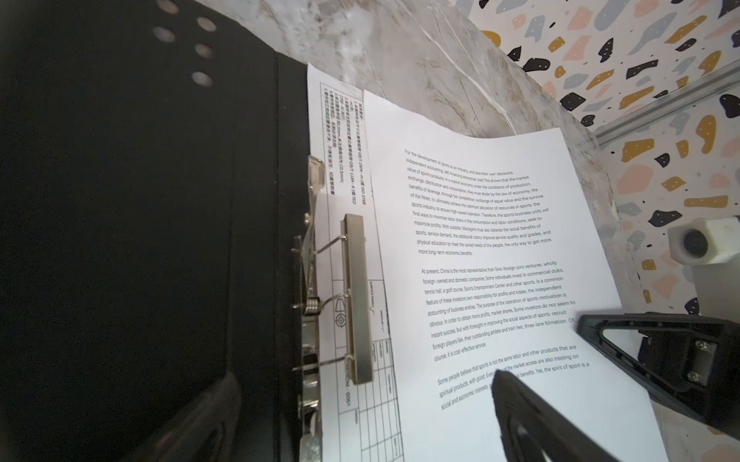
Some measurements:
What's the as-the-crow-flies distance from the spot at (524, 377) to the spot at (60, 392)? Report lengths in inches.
The distance is about 9.7 in.
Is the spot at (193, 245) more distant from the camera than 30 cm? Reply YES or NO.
NO
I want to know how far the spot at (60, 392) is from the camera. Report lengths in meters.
It's about 0.075 m away.
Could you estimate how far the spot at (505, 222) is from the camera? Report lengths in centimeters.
That's 23.8 cm.
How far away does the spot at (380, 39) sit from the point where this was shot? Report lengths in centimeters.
I'd estimate 21.0 cm.
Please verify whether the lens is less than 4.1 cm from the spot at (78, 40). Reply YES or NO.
NO
